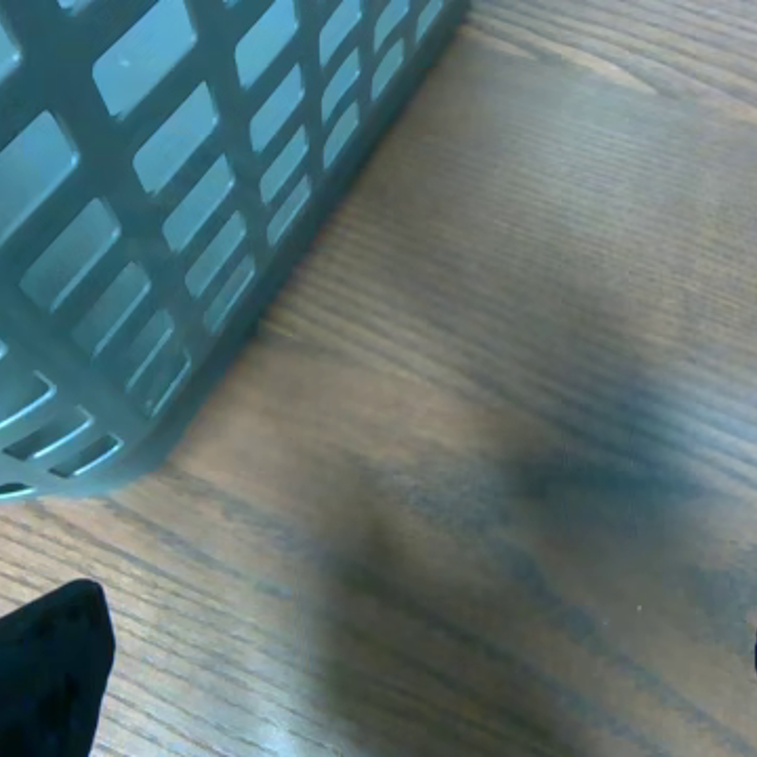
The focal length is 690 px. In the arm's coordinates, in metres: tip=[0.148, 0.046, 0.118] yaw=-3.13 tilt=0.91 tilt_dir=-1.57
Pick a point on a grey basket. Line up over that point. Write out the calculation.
Grey basket: pixel (87, 198)
Going straight down, the gripper lands at: (417, 672)
Error right in the image ≈ -0.064 m
Error up in the image ≈ 0.075 m
Image right, in the arm's axes = (cos(yaw), sin(yaw)) = (cos(-3.13), sin(-3.13)) = (-1.000, -0.012)
Image up, in the arm's axes = (-sin(yaw), cos(yaw)) = (0.012, -1.000)
Move = error right × image right + error up × image up = -0.064 × (-1.000, -0.012) + 0.075 × (0.012, -1.000) = (0.065, -0.074) m
Target = tip + move = (0.148, 0.046) + (0.065, -0.074) = (0.213, -0.028) m
Distance to move = √(0.065² + (-0.074)²) = 0.098 m
Lined up already (within 0.02 m)? 0.098 ≥ 0.02, so no
